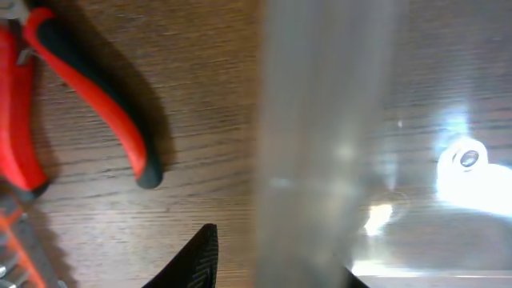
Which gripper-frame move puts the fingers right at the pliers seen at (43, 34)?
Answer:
Left by 3in / up by 3in / forward by 1in.
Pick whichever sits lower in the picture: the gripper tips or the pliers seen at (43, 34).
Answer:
The gripper tips.
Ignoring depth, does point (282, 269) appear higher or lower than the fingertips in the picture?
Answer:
Lower.
